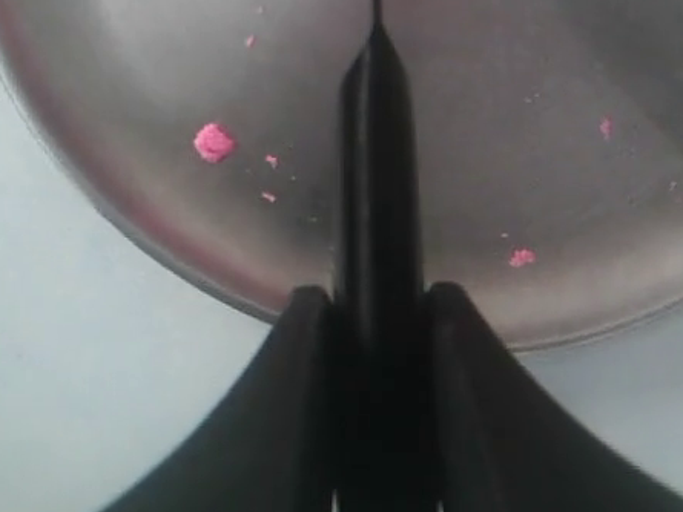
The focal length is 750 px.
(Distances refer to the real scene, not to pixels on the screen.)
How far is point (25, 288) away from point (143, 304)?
0.034 meters

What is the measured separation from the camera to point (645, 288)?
0.209m

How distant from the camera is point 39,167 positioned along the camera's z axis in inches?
8.46

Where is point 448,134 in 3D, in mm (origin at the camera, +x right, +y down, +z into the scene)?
(30, -34, 209)

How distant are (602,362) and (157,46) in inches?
6.00

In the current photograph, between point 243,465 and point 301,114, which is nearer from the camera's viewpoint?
point 243,465

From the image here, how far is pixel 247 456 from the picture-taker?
0.273ft

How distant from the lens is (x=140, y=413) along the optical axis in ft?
0.724

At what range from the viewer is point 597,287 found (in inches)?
8.27

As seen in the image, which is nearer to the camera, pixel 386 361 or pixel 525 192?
pixel 386 361

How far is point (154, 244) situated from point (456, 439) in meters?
0.132

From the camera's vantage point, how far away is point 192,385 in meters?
0.220

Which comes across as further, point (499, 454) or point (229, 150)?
point (229, 150)

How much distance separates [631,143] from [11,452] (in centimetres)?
19.4

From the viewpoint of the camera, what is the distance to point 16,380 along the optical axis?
221 mm

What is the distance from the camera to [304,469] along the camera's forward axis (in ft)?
0.292

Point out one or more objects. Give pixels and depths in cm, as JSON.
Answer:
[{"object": "black knife", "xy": [381, 158], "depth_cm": 11.3}]

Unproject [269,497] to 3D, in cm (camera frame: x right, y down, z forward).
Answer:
(-0.7, 2.3, 7.7)
